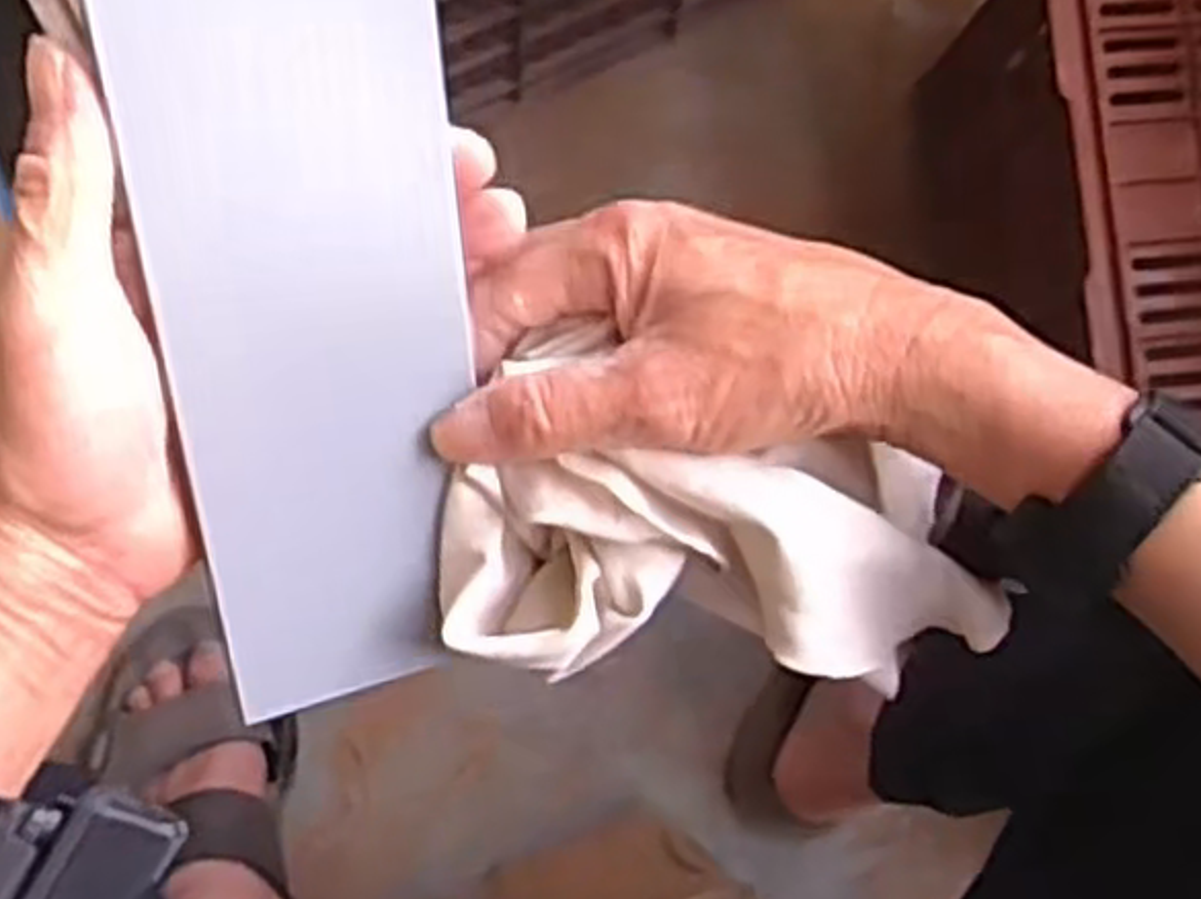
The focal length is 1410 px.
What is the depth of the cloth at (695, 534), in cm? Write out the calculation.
Opposite edges: (438, 596), (1008, 596)
Real span ~ 17.3 cm
Span in the image = 1008 - 438 = 570 px
Depth = focal length * real span / span in the image = 1410 * 17.3 / 570 = 42.8 cm
